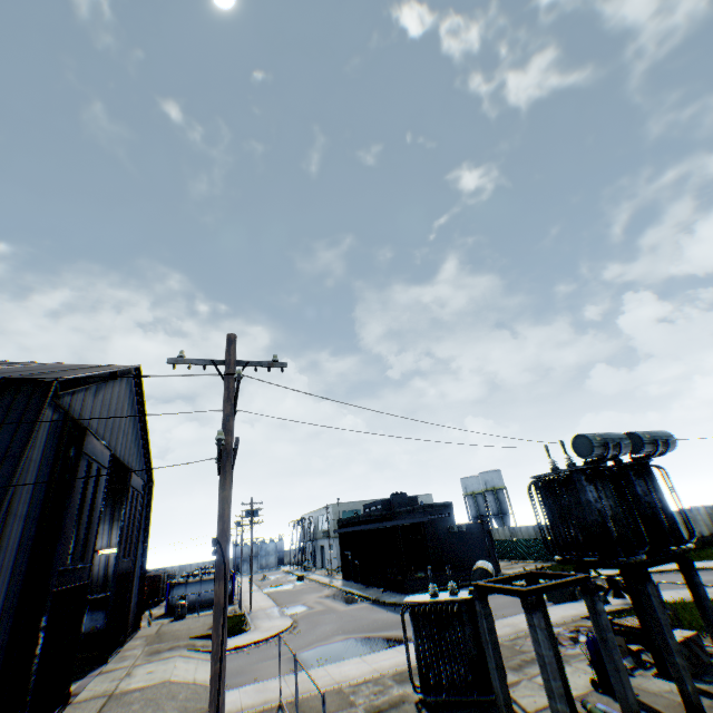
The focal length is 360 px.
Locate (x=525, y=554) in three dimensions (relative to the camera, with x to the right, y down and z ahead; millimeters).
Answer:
(19796, 23193, 41812)

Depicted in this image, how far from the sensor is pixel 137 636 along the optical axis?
25.9 metres

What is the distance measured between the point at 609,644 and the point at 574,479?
445 centimetres

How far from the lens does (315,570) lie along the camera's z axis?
205 feet

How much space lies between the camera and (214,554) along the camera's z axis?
512 cm

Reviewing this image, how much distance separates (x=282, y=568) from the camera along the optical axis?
76.6 m

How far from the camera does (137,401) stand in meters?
25.5

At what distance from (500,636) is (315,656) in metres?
9.63

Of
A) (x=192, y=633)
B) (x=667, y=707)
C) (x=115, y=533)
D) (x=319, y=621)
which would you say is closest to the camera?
(x=667, y=707)

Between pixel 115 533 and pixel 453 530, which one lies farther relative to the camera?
pixel 453 530

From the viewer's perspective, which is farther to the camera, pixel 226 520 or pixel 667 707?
pixel 667 707

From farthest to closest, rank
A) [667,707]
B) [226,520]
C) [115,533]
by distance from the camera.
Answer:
[115,533] → [667,707] → [226,520]

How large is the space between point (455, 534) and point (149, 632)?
90.8 ft

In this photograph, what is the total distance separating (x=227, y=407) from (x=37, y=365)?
782 inches

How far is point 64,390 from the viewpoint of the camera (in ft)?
45.2

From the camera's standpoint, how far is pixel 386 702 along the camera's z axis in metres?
12.6

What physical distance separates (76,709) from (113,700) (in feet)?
4.10

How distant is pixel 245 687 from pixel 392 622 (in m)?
11.5

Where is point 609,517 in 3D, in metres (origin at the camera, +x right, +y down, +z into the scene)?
(8.03, 5.10, 11.30)

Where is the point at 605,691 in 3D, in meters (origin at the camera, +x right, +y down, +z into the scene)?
(8.01, 10.77, 11.47)

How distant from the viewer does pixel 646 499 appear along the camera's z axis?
12320 mm

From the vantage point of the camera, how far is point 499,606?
79.2ft

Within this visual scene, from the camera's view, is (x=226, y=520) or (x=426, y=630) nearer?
(x=226, y=520)
